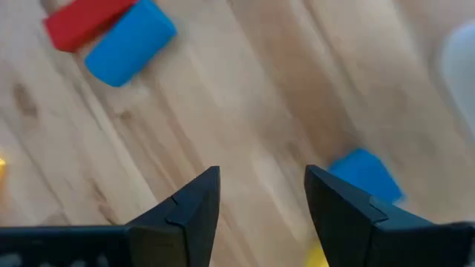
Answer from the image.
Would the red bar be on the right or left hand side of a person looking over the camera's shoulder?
left
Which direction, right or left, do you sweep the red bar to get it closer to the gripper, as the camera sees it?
right
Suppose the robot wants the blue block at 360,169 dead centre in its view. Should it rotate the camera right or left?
right
